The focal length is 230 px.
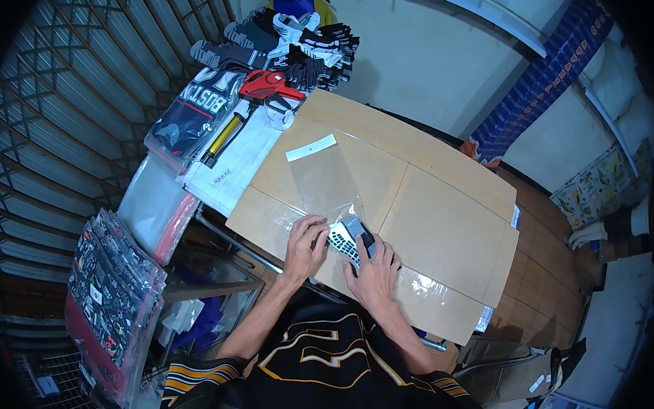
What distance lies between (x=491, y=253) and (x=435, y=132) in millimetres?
1474

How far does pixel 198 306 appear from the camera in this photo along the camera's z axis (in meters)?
0.67

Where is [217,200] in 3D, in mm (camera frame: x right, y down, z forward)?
(-304, -12, 585)

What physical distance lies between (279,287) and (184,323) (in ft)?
1.58

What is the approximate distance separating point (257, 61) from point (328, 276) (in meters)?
0.74

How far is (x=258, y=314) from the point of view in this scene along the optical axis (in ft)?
1.41

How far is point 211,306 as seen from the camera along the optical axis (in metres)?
0.84

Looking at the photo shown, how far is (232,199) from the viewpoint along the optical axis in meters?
0.59

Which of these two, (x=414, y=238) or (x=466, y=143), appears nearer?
(x=414, y=238)

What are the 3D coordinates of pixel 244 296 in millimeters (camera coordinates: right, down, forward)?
(-519, 582, 1297)

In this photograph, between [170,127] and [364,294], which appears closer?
[364,294]

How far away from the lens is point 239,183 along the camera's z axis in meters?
0.60

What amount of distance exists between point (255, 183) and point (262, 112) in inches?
9.45

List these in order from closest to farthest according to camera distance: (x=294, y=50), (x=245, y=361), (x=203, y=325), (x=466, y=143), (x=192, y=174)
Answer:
(x=245, y=361) < (x=192, y=174) < (x=294, y=50) < (x=203, y=325) < (x=466, y=143)

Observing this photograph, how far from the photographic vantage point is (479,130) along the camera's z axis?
4.096 feet

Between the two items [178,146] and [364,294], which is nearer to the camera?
[364,294]

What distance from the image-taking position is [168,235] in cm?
62.1

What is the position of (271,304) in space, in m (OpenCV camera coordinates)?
(-0.118, 0.214, 0.446)

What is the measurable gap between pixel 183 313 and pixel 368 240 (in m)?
0.64

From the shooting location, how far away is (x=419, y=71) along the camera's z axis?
1.33 m

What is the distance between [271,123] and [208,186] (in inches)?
10.54

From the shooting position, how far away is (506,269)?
1.655 feet

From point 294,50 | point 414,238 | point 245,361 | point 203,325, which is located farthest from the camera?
point 203,325
